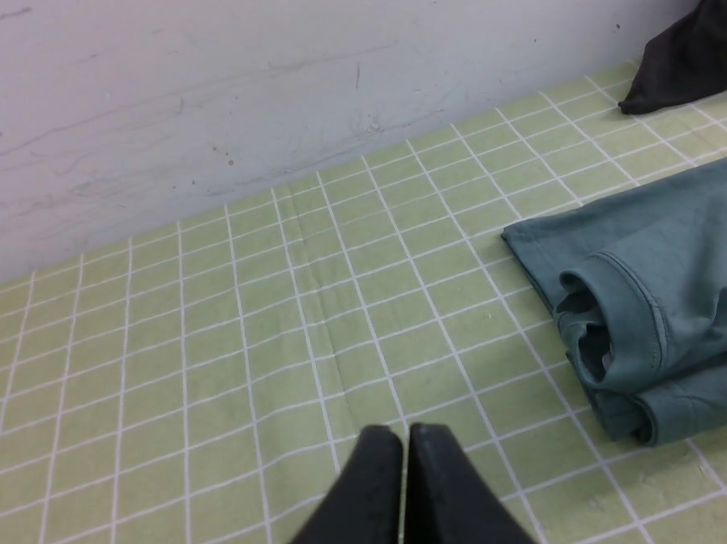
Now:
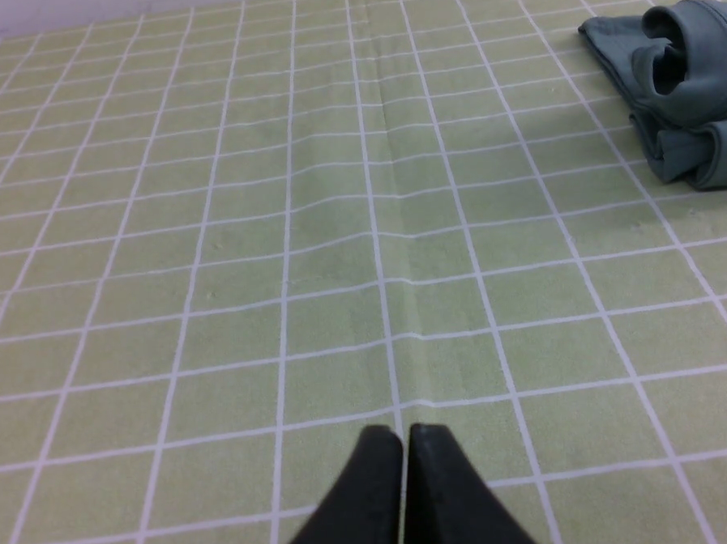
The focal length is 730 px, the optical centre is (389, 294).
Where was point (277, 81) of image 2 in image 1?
[229, 334]
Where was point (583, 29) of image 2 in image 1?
[505, 237]
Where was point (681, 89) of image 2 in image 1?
[610, 376]
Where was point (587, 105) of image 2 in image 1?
[524, 335]
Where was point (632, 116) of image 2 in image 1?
[569, 354]
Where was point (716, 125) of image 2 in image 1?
[648, 401]
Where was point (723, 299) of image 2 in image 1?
out of view
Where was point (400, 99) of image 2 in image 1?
[350, 348]
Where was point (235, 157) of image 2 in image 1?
[204, 449]
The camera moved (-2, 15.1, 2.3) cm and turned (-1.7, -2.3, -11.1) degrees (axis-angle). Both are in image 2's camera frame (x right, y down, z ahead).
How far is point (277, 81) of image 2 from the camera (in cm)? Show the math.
In image 1: (229, 334)
Lens distortion: small
Without the rotation = (229, 334) rotated by (1.7, 2.3, 11.1) degrees = (257, 284)
Shift in y = 284 - 81 = 203 px
Pixels from centre = 284 - 294 = -10 px
Depth = (focal length * move down - pixels from centre * move ahead) / shift = (730 * 15.1 - (-10) * 2.3) / 203 = (11023 - (-23)) / 203 = 11046 / 203 = 54.4 cm
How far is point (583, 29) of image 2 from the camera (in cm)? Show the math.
In image 1: (505, 237)
Lens distortion: small
Without the rotation = (505, 237) rotated by (1.7, 2.3, 11.1) degrees = (546, 241)
Shift in y = 241 - 29 = 212 px
Pixels from centre = 241 - 294 = -53 px
Depth = (focal length * move down - pixels from centre * move ahead) / shift = (730 * 15.1 - (-53) * 2.3) / 212 = (11023 - (-121.9)) / 212 = 11144.9 / 212 = 52.6 cm
